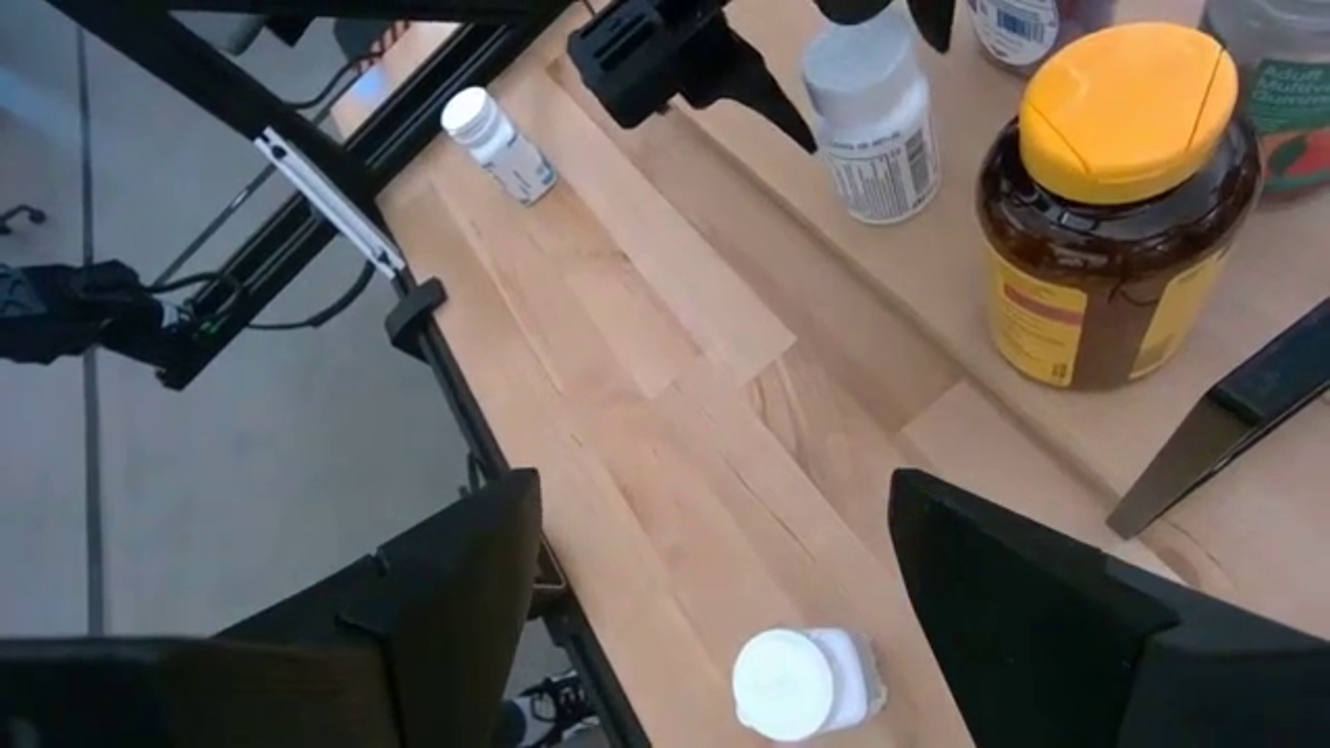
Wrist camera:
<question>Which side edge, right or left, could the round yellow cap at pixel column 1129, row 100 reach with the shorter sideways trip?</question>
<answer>right</answer>
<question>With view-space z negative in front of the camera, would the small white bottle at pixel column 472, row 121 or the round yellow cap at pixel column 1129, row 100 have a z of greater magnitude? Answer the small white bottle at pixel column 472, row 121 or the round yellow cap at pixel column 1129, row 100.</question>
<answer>the small white bottle</answer>
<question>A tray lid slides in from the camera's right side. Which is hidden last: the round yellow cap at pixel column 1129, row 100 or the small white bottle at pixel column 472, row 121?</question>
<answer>the small white bottle</answer>
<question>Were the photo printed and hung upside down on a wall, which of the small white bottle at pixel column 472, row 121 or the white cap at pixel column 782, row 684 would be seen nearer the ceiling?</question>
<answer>the white cap</answer>
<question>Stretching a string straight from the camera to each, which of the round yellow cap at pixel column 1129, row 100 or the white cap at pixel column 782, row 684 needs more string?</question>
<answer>the white cap</answer>
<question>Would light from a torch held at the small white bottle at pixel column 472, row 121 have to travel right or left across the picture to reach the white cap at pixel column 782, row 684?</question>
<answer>right</answer>
